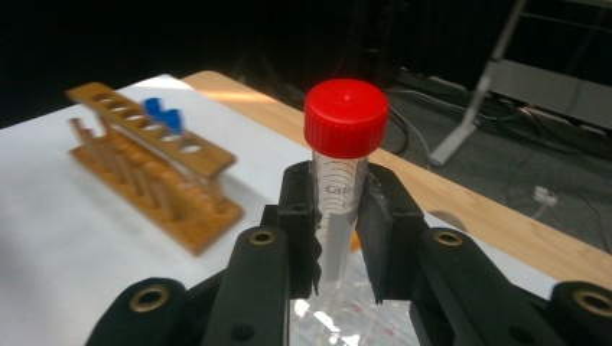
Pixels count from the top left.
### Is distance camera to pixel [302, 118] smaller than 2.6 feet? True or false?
True.

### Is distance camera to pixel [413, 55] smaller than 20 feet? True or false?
True.

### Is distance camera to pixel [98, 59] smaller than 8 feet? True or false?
True.

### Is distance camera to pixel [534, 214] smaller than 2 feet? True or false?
False.

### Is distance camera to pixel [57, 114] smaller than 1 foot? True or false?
False.

